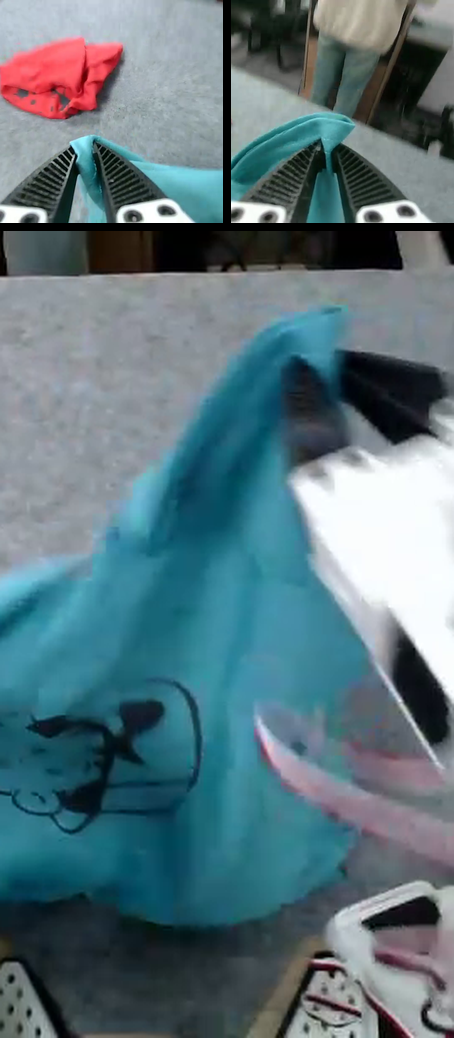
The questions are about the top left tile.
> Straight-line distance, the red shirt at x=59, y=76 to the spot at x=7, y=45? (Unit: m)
Roughly 0.176 m.
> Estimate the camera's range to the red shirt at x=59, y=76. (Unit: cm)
Somewhere near 32.2 cm.
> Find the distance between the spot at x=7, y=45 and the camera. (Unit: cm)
The spot at x=7, y=45 sits about 41.3 cm away.
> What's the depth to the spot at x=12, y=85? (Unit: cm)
Its depth is about 34.4 cm.
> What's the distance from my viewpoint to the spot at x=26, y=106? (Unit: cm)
Approximately 34.2 cm.
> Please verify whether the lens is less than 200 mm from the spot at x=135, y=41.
No
